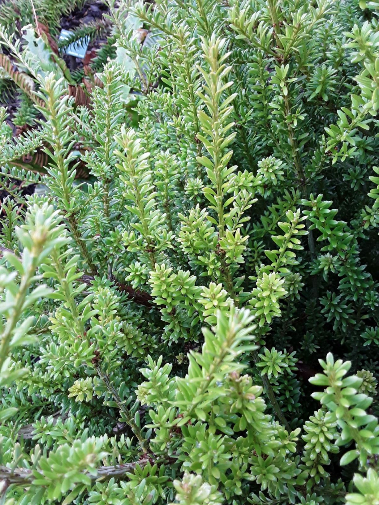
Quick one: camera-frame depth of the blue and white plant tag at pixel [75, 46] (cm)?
Close to 110.7cm.
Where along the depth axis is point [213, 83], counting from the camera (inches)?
Point [213, 83] sits about 20.3in away.
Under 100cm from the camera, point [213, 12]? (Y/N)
Y
